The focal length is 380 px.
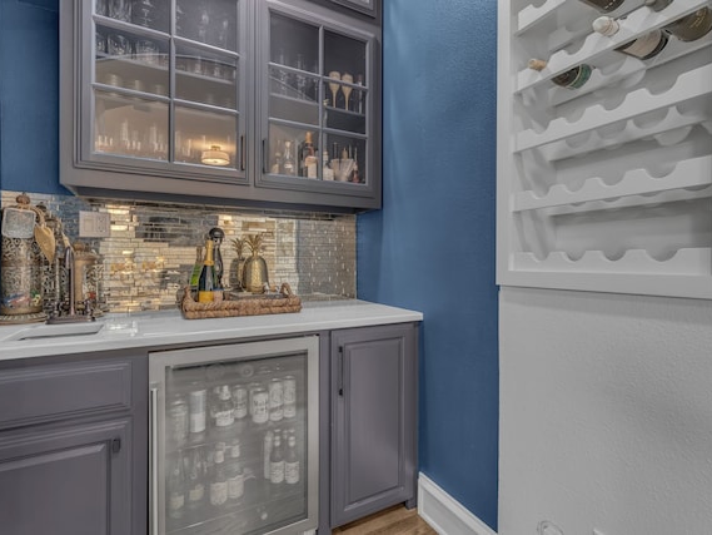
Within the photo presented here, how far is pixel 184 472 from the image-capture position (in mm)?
1329

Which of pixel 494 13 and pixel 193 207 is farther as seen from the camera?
pixel 193 207

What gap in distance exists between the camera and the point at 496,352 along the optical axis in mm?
1361

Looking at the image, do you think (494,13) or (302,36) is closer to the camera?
(494,13)

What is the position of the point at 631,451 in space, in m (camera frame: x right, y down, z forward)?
(0.69, 0.46, 0.96)

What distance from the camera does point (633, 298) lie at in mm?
949

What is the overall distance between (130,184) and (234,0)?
92 cm

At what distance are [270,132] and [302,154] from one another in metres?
0.18

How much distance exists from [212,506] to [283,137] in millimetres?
1564

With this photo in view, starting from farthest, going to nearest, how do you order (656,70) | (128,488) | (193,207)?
(193,207), (128,488), (656,70)

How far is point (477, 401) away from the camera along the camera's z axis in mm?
1444

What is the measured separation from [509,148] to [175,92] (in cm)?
133

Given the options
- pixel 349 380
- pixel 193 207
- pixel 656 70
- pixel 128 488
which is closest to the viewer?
pixel 656 70

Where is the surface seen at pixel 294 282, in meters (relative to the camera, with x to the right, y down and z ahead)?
(-0.35, 0.08, 2.10)

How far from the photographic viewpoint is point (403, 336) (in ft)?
5.50

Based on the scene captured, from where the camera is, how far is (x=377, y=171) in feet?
6.49

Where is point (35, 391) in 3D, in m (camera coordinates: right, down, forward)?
(-0.93, 0.36, 1.06)

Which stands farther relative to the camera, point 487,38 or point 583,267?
point 487,38

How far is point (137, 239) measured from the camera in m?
1.72

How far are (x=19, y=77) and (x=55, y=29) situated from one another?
26 centimetres

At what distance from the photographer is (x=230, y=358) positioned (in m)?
1.33

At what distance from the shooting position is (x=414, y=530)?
5.26 ft

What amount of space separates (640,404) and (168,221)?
1.89m
